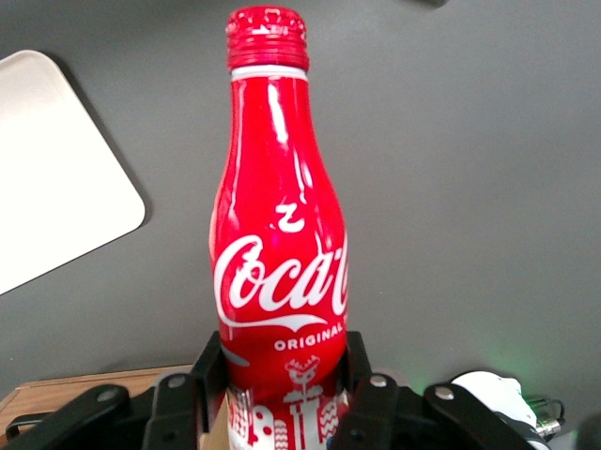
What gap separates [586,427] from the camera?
2.452 feet

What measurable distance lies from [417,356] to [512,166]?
0.367 m

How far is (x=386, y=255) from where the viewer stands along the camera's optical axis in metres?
0.596

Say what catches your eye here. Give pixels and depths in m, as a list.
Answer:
- coke bottle (280, 234): 0.108 m
- tray (56, 159): 0.506 m

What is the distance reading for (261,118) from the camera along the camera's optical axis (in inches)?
4.31

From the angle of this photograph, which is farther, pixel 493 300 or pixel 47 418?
pixel 493 300

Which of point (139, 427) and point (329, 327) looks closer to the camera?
point (139, 427)

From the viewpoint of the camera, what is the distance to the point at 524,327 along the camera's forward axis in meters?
0.664

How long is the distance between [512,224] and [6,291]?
2.677ft

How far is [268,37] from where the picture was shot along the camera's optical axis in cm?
10.8

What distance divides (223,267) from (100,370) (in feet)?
2.055

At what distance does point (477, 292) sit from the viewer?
24.93 inches

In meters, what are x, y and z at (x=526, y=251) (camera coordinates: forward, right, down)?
(0.622, 0.383, 0.046)

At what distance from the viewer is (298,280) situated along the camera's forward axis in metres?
0.111

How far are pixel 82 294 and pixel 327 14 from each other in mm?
556

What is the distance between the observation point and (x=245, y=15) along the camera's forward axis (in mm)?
108

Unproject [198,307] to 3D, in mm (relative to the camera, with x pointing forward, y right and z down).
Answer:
(588, -173, 135)

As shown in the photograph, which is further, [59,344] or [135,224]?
[59,344]
